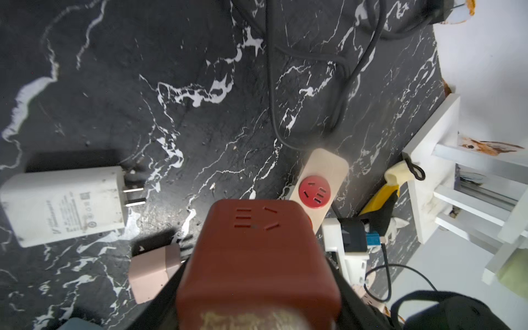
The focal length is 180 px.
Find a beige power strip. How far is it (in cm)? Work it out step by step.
Position in the image: (327, 165)
Opposite edges: (297, 179), (334, 199)
Apparent span = √((334 - 297)² + (199 - 179)²) = 42 px
True span ≈ 4.7 cm
Distance from the camera = focal length · true span / apparent span = 180 · 4.7 / 42 = 20.1 cm
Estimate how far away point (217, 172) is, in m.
0.197
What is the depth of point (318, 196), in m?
0.214
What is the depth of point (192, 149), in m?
0.176
